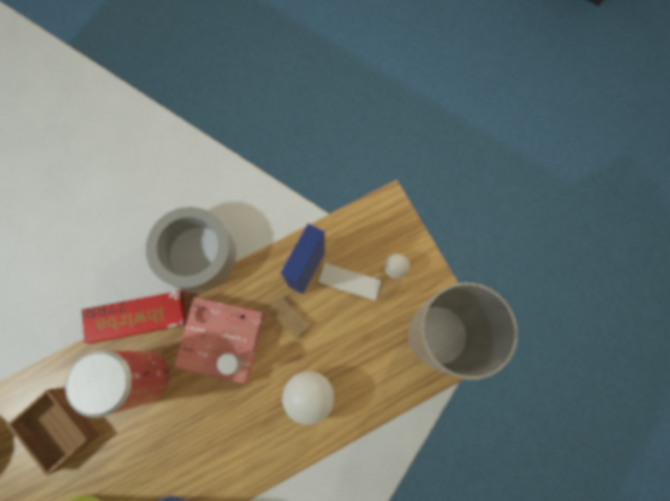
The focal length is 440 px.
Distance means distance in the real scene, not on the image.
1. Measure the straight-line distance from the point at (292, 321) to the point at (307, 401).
about 11 cm
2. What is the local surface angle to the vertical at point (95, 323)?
about 90°
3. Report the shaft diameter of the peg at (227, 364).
about 2 cm
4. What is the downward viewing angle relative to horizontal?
about 77°
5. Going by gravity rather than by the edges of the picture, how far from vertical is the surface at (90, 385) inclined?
about 90°
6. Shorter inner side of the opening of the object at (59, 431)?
about 5 cm
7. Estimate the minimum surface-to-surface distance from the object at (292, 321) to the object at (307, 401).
about 4 cm
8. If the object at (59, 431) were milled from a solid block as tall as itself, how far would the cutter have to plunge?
about 3 cm
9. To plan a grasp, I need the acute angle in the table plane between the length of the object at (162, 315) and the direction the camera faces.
about 74°
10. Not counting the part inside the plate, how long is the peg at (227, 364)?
about 4 cm
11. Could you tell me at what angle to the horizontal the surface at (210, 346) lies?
about 1°
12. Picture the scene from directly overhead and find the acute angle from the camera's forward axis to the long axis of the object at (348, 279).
about 77°
